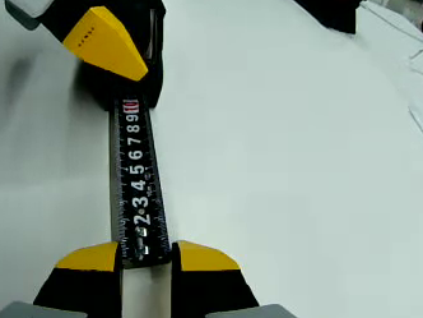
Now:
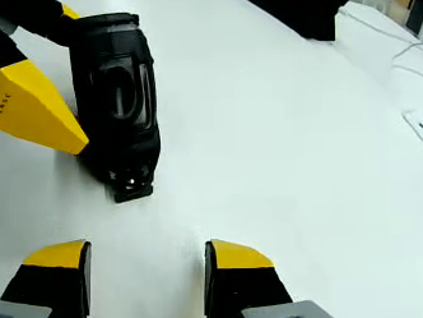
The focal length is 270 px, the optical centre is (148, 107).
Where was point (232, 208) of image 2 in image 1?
[221, 156]
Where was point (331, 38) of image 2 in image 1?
[351, 31]
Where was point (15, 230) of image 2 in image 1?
[23, 147]
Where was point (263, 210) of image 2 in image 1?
[250, 163]
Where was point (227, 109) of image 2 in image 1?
[234, 73]
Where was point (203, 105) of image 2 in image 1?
[212, 67]
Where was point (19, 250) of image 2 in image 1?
[22, 164]
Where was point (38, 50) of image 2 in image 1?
hidden
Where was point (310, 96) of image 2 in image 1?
[318, 77]
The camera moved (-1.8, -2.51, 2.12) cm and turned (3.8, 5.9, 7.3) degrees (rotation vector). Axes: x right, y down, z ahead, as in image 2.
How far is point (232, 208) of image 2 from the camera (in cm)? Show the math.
In image 1: (221, 156)
Lens distortion: too large to triangulate
Depth by eye ≈ 15.9 cm
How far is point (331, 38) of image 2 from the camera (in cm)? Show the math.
In image 1: (351, 31)
Lens distortion: too large to triangulate
Depth by eye ≈ 35.4 cm
